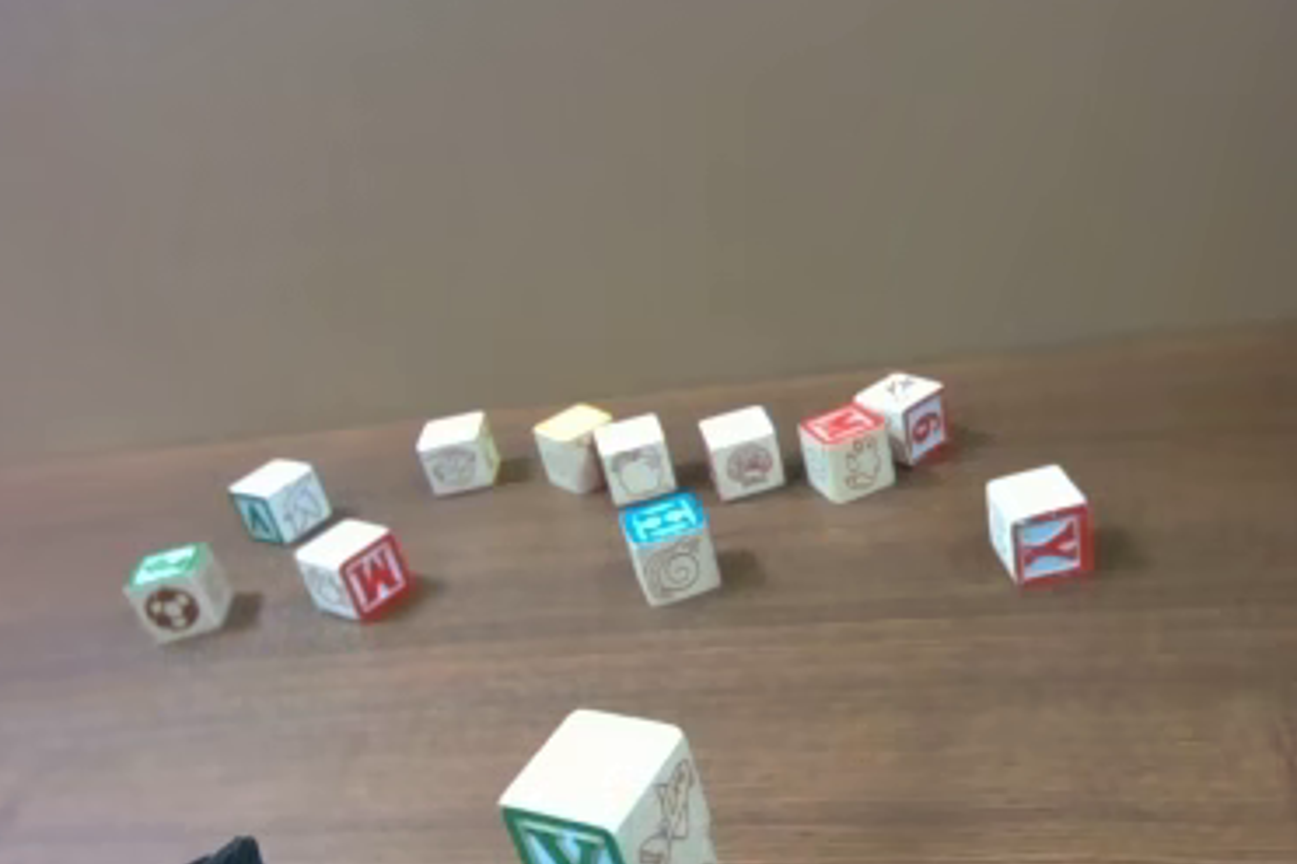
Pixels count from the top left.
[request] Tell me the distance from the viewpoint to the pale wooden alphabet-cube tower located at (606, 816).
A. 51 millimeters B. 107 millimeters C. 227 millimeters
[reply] C
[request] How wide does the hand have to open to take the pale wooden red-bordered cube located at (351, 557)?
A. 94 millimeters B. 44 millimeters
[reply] B
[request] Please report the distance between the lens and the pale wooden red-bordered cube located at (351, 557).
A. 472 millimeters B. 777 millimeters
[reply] A
